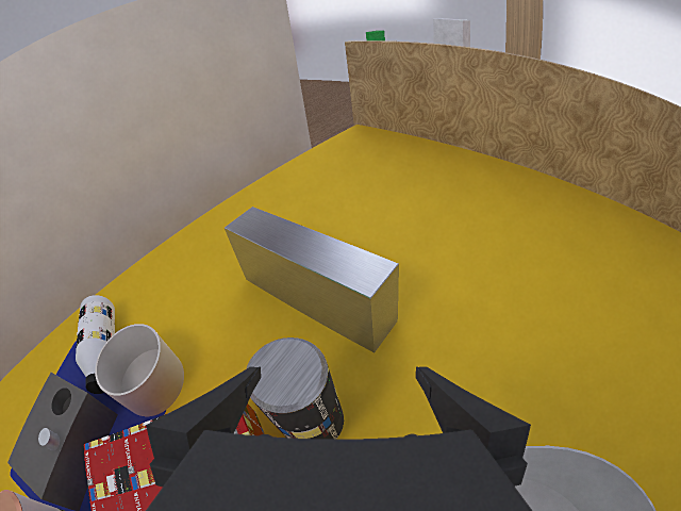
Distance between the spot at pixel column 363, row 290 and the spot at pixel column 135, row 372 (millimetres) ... 328
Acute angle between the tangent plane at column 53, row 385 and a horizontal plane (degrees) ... 1
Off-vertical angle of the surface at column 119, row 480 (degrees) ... 90
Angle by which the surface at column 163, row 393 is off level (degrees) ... 89
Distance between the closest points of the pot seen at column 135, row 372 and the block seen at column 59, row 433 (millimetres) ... 18
